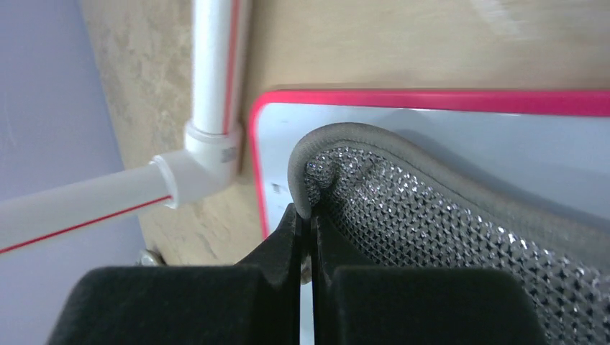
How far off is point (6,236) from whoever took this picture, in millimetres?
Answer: Around 135 millimetres.
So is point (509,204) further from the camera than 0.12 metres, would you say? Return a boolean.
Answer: false
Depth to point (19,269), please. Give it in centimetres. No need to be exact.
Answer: Roughly 46 centimetres from the viewpoint.
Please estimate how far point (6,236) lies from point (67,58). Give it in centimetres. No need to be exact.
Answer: Approximately 43 centimetres.
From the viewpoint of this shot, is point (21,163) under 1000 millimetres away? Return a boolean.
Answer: true
